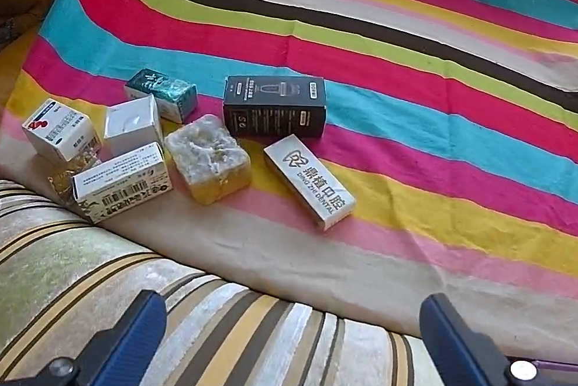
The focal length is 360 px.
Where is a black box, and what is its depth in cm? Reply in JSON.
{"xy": [260, 106], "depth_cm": 27.7}
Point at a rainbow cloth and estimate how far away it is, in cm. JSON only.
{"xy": [517, 143], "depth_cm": 33.0}
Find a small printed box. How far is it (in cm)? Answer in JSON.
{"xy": [59, 132], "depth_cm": 25.2}
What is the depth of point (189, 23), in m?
0.415
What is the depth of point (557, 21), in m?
0.453
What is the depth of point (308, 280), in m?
0.239
